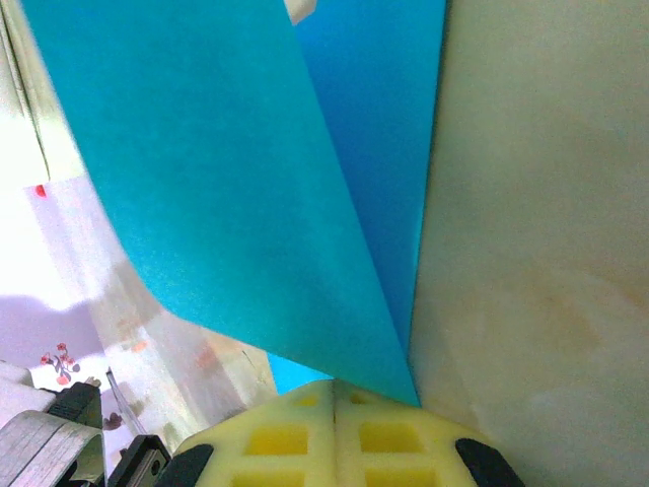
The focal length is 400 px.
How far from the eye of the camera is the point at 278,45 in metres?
0.050

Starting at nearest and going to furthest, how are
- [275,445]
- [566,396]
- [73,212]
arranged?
[566,396]
[275,445]
[73,212]

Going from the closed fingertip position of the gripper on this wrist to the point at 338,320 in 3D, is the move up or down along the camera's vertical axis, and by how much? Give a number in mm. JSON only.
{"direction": "up", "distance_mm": 24}

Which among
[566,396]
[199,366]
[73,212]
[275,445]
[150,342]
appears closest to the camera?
[566,396]

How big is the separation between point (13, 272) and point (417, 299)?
71.2 cm

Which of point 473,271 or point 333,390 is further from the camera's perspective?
point 333,390

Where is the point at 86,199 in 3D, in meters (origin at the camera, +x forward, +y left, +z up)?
(0.294, 0.181, 0.034)

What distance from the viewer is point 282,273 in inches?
2.48

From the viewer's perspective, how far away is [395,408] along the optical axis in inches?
2.95

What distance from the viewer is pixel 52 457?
105 millimetres

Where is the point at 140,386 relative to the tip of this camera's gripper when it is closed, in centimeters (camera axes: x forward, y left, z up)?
(29.6, 18.7, -10.4)

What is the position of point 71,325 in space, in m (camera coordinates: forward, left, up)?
(0.640, 0.419, -0.132)

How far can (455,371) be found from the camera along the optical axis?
0.218 feet

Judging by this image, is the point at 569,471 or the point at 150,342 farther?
the point at 150,342

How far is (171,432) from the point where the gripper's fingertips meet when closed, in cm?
29.0

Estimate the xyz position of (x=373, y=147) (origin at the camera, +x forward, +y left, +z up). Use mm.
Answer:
(62, -7, 15)

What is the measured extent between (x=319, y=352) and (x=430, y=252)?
1.05 inches

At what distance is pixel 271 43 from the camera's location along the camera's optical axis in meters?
0.049

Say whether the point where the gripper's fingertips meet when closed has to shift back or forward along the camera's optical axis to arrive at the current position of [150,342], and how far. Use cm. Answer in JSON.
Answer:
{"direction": "forward", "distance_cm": 17.8}

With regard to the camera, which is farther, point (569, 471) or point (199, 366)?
point (199, 366)

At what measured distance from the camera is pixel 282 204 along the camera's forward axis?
5.8 centimetres

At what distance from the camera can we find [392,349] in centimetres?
7.0

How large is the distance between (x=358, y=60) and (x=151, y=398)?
373 mm

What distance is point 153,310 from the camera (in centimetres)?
23.1

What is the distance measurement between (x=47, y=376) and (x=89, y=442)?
65.0 cm

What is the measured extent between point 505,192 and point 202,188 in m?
0.042
